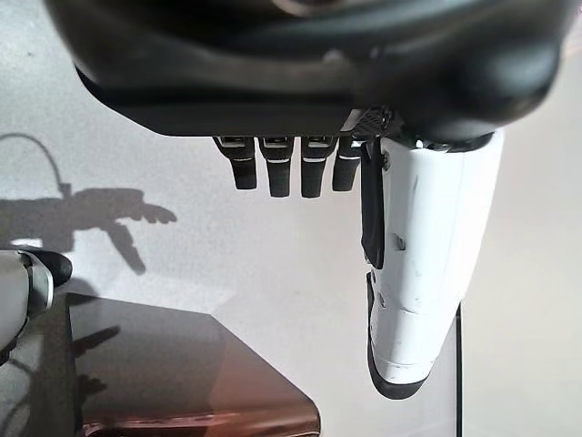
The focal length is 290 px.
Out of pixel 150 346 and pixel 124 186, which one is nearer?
pixel 150 346

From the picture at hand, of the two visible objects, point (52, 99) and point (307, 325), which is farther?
point (307, 325)

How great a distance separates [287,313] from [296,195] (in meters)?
0.311

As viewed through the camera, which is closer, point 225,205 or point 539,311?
point 225,205

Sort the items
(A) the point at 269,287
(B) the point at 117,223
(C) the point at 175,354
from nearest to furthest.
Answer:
(C) the point at 175,354 → (B) the point at 117,223 → (A) the point at 269,287

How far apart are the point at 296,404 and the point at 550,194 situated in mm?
1531

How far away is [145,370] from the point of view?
1.016 ft

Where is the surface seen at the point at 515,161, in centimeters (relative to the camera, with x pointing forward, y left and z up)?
(144.9, -106.4, 25.9)

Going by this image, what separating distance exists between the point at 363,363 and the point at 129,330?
30.21 inches

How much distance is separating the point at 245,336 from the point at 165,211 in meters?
0.326

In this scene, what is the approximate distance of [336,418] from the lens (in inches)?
33.32

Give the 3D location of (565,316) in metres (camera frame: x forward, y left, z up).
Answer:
(1.210, -1.099, -0.421)

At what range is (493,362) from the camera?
1.356m

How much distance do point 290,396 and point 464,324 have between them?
1.447 meters

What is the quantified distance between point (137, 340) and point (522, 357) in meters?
1.562

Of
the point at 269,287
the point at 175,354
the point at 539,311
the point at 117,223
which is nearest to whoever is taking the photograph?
the point at 175,354

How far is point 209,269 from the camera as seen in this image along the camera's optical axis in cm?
62.4

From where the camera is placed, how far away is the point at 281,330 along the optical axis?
737 mm

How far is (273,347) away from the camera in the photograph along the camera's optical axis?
2.355ft

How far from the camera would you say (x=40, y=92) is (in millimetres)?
467

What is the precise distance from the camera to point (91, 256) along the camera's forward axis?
0.491 metres

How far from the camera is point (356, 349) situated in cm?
92.9

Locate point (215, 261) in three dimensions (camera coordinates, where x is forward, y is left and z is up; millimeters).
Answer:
(634, 180, -102)
